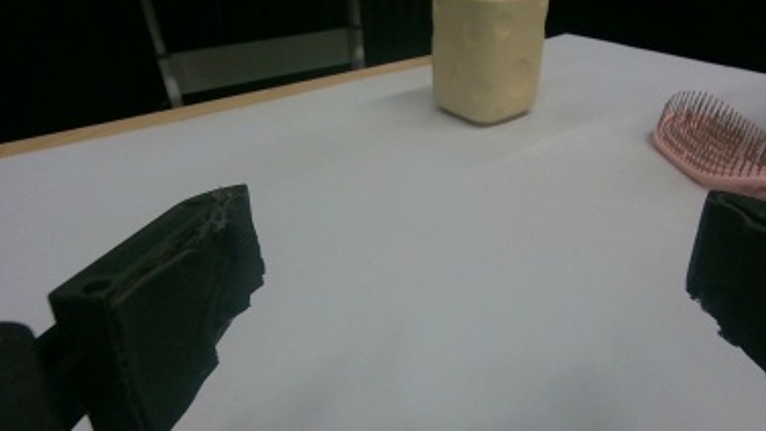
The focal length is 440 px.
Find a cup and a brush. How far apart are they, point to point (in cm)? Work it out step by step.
Cup: at (488, 15), depth ~ 34.9 cm
Brush: at (728, 153), depth ~ 34.1 cm
Gap across the image ~ 21.6 cm
Depth gap = 34.9 - 34.1 = 0.8 cm
Total distance = sqrt(gap across the image**2 + depth gap**2) = sqrt(21.6**2 + 0.8**2) = 21.6 cm
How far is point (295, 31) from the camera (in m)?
1.865
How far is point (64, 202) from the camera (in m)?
0.293
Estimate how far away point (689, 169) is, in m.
0.326
